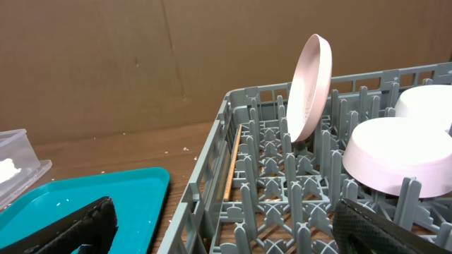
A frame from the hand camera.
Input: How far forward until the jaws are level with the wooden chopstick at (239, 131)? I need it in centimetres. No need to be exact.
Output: 40 centimetres
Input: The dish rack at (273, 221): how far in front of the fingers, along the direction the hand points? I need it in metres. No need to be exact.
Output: 0.14 metres
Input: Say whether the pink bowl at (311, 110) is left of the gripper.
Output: No
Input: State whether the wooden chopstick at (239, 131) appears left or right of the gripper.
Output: Right
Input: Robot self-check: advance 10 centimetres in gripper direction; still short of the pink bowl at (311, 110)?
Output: Yes
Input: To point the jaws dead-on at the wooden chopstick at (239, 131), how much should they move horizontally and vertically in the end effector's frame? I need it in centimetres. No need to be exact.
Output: Right 3 centimetres and down 16 centimetres
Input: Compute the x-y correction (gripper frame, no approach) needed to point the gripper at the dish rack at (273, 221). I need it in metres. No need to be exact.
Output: Right 0.06 metres and down 0.15 metres
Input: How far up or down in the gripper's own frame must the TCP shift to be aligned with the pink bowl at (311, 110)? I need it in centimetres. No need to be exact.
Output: Down 4 centimetres
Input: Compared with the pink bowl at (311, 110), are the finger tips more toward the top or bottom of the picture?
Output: Bottom
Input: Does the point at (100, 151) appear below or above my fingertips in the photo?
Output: Above
